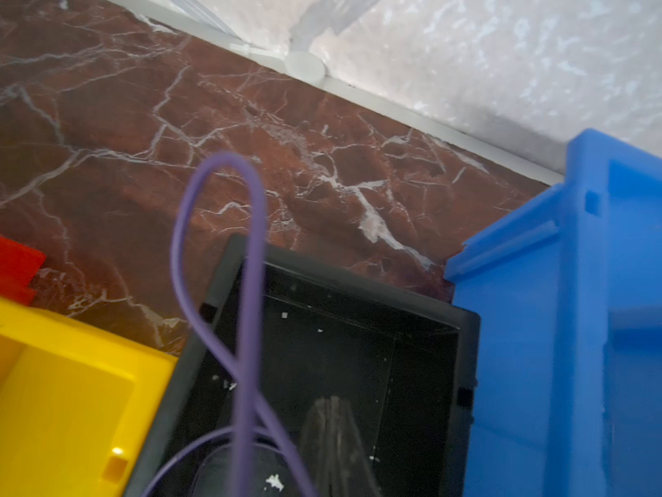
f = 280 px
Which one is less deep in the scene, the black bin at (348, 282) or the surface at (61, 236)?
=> The black bin at (348, 282).
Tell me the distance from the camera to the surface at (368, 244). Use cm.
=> Approximately 21.8 cm.
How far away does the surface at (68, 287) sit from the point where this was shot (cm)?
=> Approximately 18.0 cm.
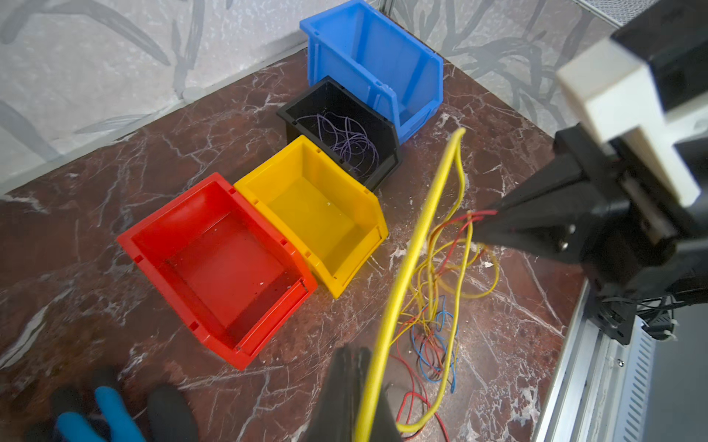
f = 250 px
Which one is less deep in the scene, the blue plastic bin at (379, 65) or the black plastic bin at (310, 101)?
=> The black plastic bin.
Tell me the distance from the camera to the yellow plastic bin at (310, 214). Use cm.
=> Approximately 39.2 cm.
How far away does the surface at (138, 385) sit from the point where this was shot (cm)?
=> Approximately 27.2 cm.
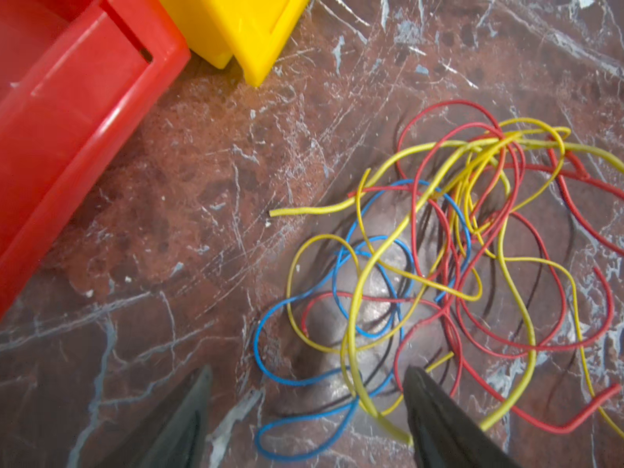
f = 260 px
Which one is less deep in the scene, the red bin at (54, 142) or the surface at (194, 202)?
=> The red bin at (54, 142).
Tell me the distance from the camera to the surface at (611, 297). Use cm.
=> Approximately 17.7 cm.
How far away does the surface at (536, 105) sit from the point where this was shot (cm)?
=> Approximately 18.0 cm.
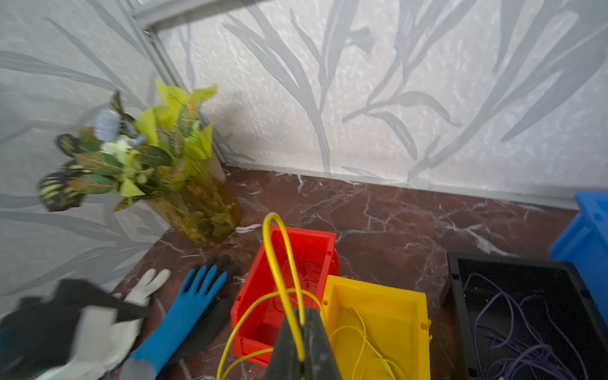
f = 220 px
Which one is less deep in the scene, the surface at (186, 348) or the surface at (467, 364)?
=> The surface at (467, 364).
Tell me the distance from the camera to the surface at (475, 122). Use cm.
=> Approximately 38.7 cm.
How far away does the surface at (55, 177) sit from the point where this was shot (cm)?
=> Approximately 35.7 cm.
